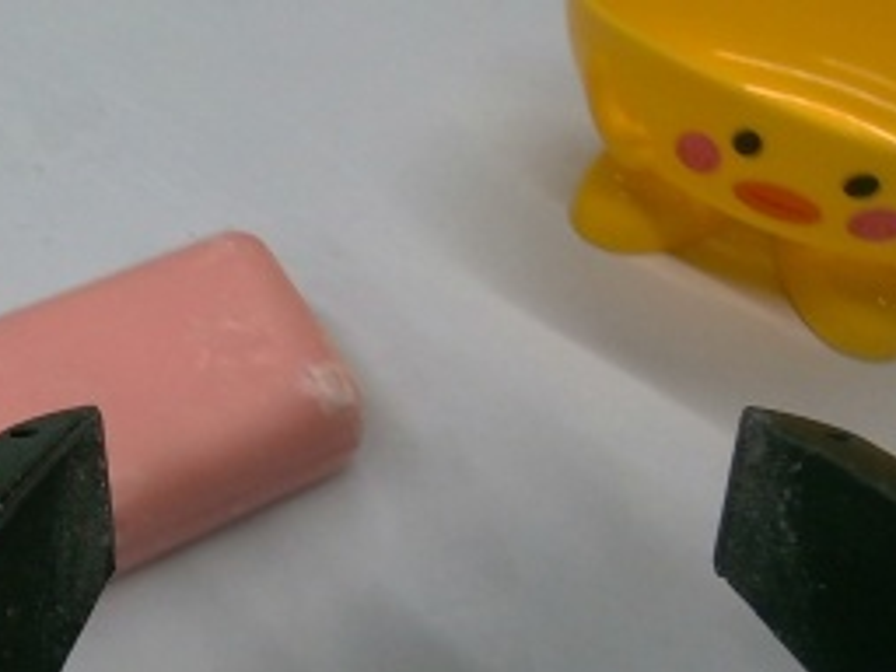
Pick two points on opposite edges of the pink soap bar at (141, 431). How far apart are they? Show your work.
Actual size ≈ 5.3 cm
Edges: (87, 284), (182, 540)
Apparent size = sqrt((182 - 87)^2 + (540 - 284)^2) = 273 px
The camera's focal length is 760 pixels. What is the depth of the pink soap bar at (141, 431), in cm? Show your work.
Depth = focal length * actual size / apparent size = 760 * 5.3 / 273 = 14.8 cm
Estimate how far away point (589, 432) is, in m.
0.17
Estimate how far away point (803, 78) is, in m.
0.18
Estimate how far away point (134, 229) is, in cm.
19.9
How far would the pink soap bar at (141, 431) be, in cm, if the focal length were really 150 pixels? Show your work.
Depth = focal length * actual size / apparent size = 150 * 5.3 / 273 = 2.9 cm
